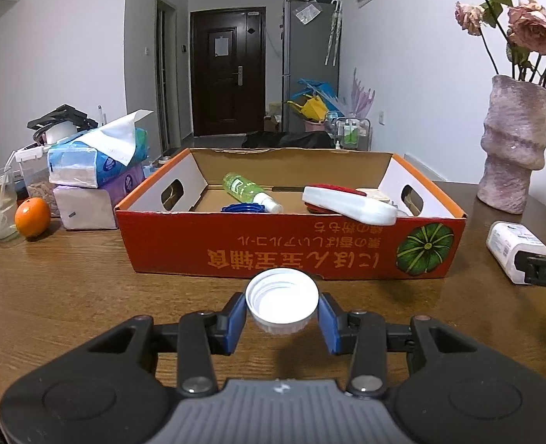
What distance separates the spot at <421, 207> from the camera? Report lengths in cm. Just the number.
30.7
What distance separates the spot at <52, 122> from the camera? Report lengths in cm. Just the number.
33.2
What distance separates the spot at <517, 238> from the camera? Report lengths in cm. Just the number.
23.7
